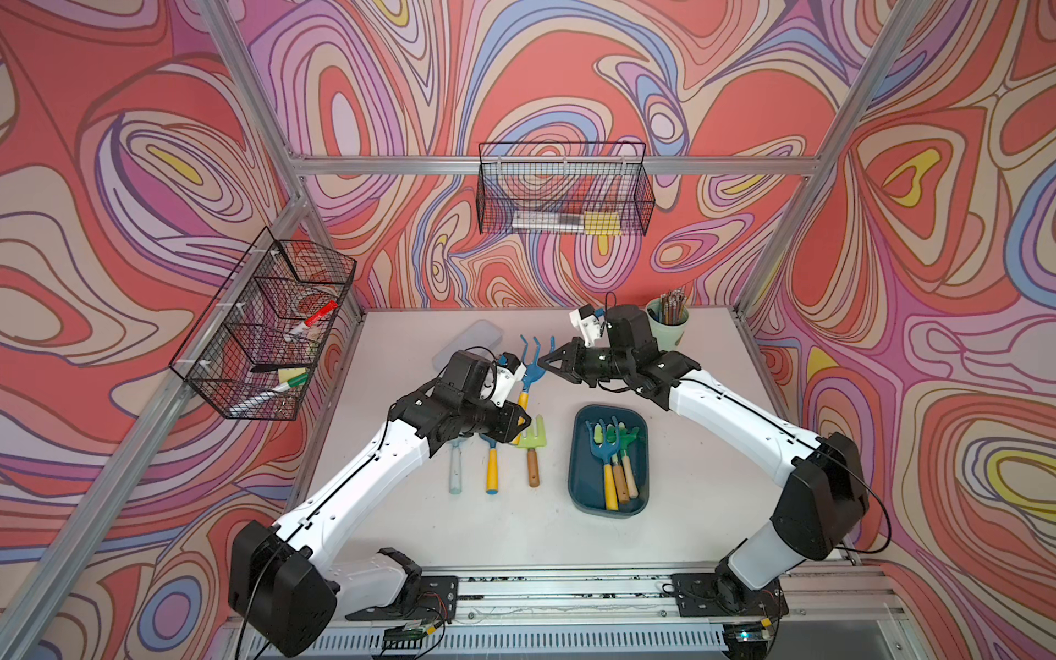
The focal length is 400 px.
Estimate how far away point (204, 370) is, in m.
0.645
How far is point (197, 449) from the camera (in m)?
0.681
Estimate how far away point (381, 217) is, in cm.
103.5
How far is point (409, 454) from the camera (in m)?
0.500
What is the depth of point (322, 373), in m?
1.080
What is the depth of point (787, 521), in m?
0.471
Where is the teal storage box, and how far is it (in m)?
(586, 482), 0.869 m
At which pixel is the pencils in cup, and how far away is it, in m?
(672, 302), 0.995 m
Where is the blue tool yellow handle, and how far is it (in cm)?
(605, 450), 92.6 cm
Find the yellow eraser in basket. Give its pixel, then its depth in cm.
(609, 219), 92.7 cm
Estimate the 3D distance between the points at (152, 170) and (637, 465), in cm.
100.7
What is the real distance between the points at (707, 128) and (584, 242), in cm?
38.1
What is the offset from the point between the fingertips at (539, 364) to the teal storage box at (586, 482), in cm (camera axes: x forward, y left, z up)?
8.9, -10.2, -25.8
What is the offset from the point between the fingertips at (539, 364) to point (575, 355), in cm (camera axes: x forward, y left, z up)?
-9.3, -5.8, 1.9
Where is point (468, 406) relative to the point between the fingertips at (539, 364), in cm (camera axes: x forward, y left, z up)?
-14.4, 11.5, -6.0
